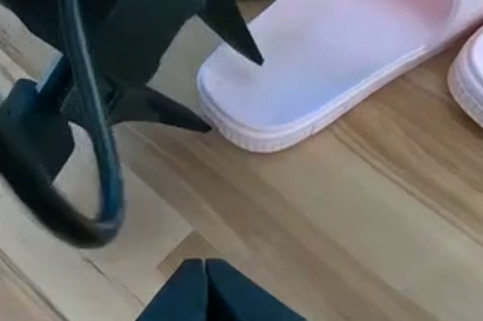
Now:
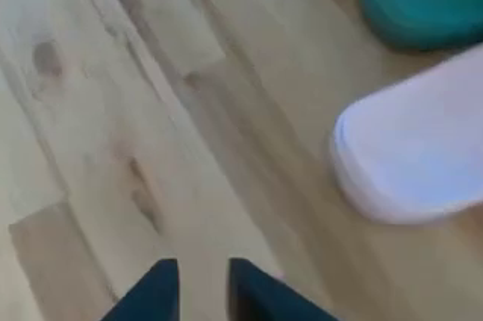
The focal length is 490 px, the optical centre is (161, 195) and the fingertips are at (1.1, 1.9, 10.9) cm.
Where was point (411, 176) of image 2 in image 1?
[275, 103]
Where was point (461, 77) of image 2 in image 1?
[298, 3]
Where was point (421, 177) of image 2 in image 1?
[284, 101]
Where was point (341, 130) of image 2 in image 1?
[203, 83]
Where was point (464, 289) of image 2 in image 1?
[354, 189]
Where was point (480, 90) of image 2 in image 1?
[318, 8]
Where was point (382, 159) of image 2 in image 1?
[245, 96]
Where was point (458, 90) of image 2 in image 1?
[299, 15]
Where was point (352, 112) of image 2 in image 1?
[209, 64]
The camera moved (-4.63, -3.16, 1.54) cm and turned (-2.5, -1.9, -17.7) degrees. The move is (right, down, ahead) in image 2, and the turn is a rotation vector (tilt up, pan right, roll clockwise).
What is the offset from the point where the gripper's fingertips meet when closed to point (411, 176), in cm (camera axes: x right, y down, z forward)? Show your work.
In image 1: (275, 103)
Lens distortion: small
With the camera's turn undone = (275, 103) rotated by (2.5, 1.9, 17.7) degrees = (319, 122)
Shift in x = 319 - 411 = -92 px
Pixels from centre = 319 - 161 = 158 px
Depth = (focal length * move right - pixels from centre * move ahead) / shift = (490 * (-4.63) - 158 * 1.54) / (-92) = (-2268.7 - 243.32) / (-92) = -2512.02 / (-92) = 27.3 cm
Right of the camera = (x - centre x) * depth / focal length = (411 - 161) * 27.3 / 490 = 13.9 cm
Down from the camera = (y - centre y) * depth / focal length = (176 - 195) * 27.3 / 490 = -1.1 cm
From the fingertips = (right, down, depth) - fingertips = (13.9, -1.1, 27.3) - (1.1, 1.9, 10.9) = (12.8, -3.0, 16.4) cm
Is that point where the fingertips would close? no
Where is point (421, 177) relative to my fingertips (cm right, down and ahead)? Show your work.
In image 1: (284, 101)
Lens distortion: small
With the camera's turn undone = (284, 101) rotated by (2.5, 1.9, 17.7) degrees = (329, 123)
Shift in x = 329 - 421 = -92 px
Pixels from centre = 329 - 161 = 168 px
Depth = (focal length * move right - pixels from centre * move ahead) / shift = (490 * (-4.63) - 168 * 1.54) / (-92) = (-2268.7 - 258.72) / (-92) = -2527.42 / (-92) = 27.5 cm
Right of the camera = (x - centre x) * depth / focal length = (421 - 161) * 27.5 / 490 = 14.6 cm
Down from the camera = (y - centre y) * depth / focal length = (177 - 195) * 27.5 / 490 = -1.0 cm
From the fingertips = (right, down, depth) - fingertips = (14.6, -1.0, 27.5) - (1.1, 1.9, 10.9) = (13.5, -2.9, 16.6) cm
Is that point where the fingertips would close? no
